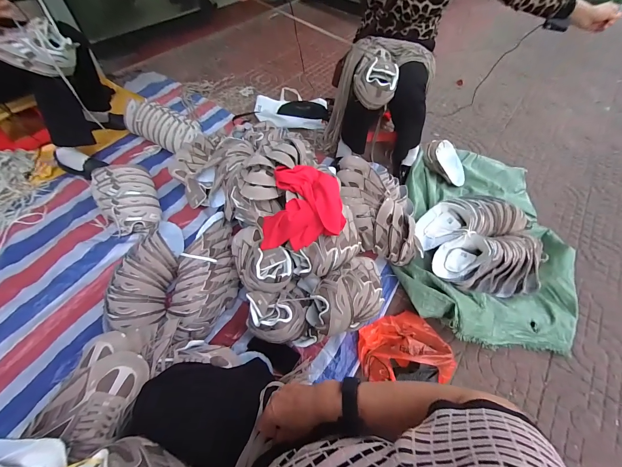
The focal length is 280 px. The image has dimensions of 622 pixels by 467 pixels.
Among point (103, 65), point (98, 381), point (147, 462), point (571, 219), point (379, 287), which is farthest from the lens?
point (103, 65)

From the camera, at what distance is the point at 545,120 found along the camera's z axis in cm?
169.6

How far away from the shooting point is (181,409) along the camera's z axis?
631mm

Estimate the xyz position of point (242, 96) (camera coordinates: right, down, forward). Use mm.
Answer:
(-398, -800, 1617)

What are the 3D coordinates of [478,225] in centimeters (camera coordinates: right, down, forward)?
(64.1, -3.0, 106.0)

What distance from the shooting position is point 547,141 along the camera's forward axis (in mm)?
1595

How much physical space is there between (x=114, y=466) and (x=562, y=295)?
4.299 ft

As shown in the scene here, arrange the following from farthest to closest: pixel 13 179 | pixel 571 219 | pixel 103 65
pixel 103 65, pixel 571 219, pixel 13 179

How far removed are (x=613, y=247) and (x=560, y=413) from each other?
813mm

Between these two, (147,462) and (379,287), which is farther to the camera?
(379,287)

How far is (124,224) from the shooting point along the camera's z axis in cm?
99.0

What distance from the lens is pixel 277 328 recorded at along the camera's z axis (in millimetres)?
674

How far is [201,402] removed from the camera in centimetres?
67.9

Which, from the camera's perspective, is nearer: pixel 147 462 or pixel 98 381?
pixel 147 462

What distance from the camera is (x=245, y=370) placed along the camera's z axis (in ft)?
2.582

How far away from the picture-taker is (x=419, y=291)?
36.40 inches

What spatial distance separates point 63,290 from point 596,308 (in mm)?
1864

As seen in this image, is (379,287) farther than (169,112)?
No

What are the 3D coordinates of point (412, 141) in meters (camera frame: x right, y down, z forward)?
(0.411, -0.370, 1.118)

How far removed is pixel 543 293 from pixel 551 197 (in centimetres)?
63.5

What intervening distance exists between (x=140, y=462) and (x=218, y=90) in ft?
5.552

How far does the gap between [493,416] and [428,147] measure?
123.1 cm

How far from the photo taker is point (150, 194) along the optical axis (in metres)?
1.072
